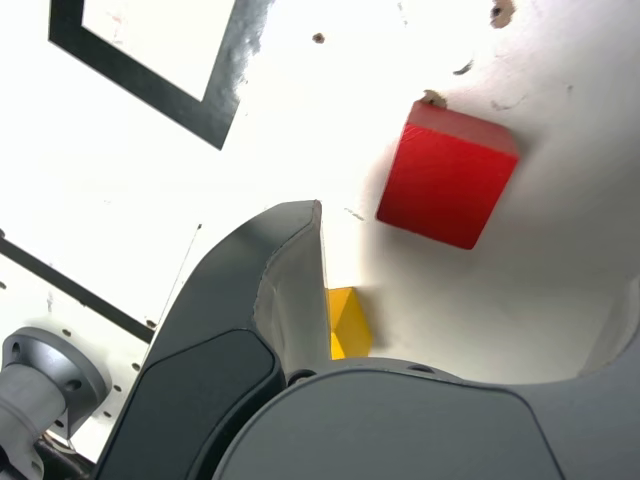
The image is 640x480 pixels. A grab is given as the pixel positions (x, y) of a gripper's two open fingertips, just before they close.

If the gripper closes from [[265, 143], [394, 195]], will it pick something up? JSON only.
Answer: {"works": false, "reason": "finger_hits_object"}

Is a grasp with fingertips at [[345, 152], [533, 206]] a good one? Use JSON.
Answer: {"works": true}

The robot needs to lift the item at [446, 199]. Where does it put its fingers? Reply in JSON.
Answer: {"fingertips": [[372, 142], [515, 185]]}

